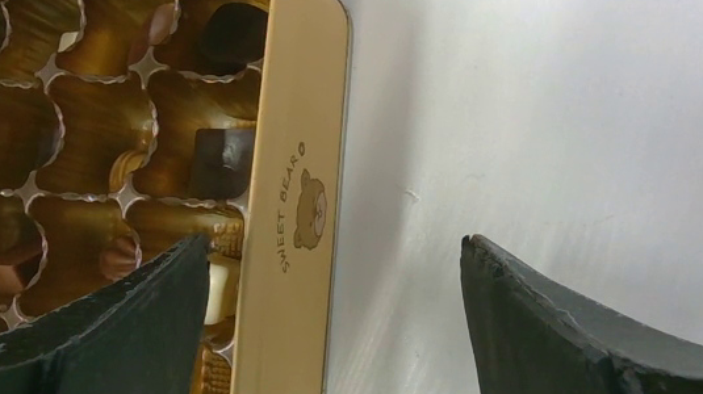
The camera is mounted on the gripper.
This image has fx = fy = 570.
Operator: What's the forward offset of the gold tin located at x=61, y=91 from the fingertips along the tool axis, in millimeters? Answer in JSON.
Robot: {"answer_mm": 75}
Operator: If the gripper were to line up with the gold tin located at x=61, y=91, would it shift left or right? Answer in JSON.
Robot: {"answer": "left"}
